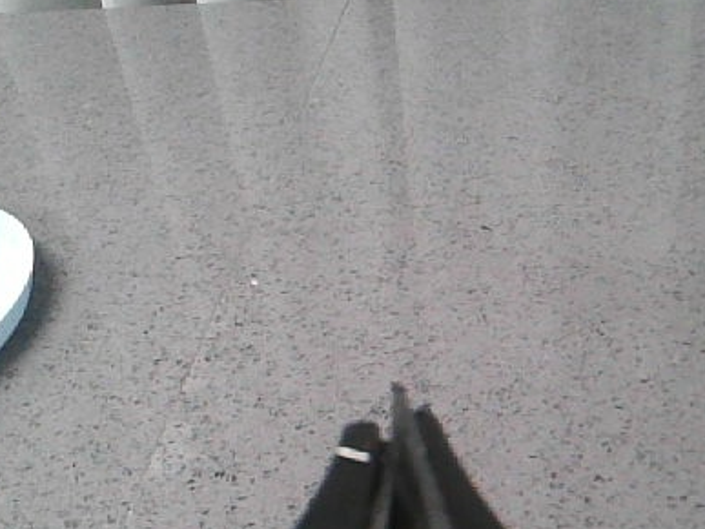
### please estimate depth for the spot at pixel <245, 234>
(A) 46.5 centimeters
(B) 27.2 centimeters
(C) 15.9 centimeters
A

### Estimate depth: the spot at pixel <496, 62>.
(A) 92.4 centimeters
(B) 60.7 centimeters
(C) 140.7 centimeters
B

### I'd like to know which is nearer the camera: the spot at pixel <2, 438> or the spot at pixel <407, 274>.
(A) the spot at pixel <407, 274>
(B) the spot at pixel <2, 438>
B

